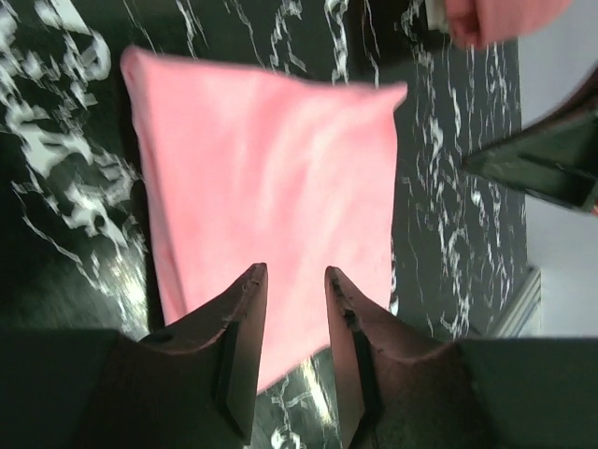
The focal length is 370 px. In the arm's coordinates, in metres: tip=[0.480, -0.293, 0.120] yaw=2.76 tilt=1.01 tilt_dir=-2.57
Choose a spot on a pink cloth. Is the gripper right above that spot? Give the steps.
Pink cloth: at (268, 167)
Spot straight below the gripper: (204, 250)
Gap right in the picture ≈ 0.043 m
Gap up in the picture ≈ 0.048 m
Picture right, in the arm's axes = (cos(yaw), sin(yaw)) = (cos(2.76), sin(2.76)) = (-0.928, 0.372)
Picture up, in the arm's axes = (-sin(yaw), cos(yaw)) = (-0.372, -0.928)
Move = gap right · picture right + gap up · picture up = 0.043 · (-0.928, 0.372) + 0.048 · (-0.372, -0.928) = (-0.058, -0.029) m
Target = tip + move = (0.480, -0.293) + (-0.058, -0.029) = (0.422, -0.322) m
Distance to move = √((-0.058)² + (-0.029)²) = 0.065 m
Lined up (within 0.02 m)? 0.065 ≥ 0.02, so no
